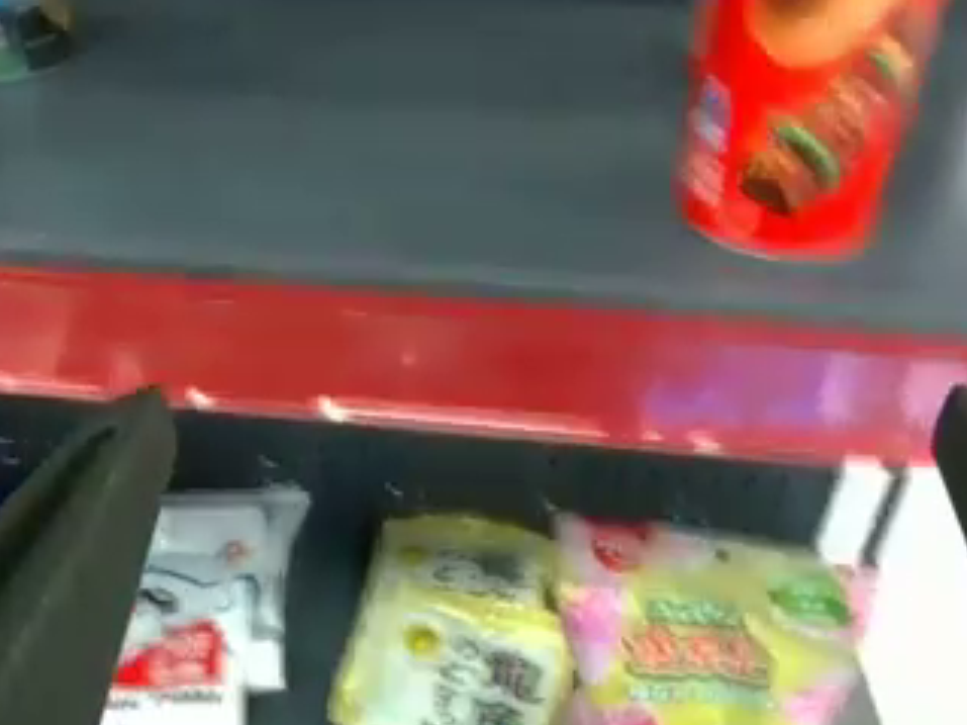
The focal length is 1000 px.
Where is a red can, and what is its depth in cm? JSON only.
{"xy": [810, 77], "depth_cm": 27.6}
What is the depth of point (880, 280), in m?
0.309
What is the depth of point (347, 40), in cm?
47.4
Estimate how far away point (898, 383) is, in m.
0.294
